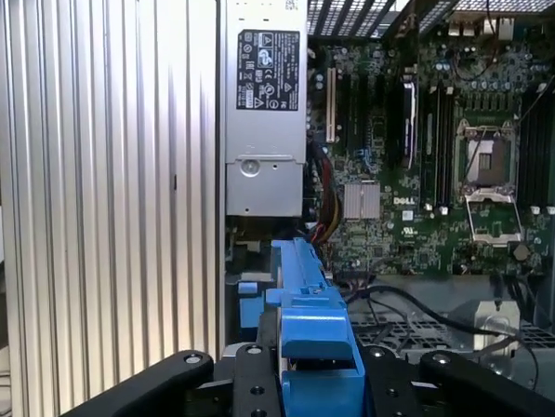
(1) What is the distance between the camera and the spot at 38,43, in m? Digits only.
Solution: 0.465
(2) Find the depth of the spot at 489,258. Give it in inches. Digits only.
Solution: 18.5
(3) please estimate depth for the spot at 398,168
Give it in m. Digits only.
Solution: 0.459
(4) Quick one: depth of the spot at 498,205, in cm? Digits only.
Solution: 46.5
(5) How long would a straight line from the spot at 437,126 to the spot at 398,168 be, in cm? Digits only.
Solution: 7.0
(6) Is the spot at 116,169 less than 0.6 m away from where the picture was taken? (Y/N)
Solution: Y
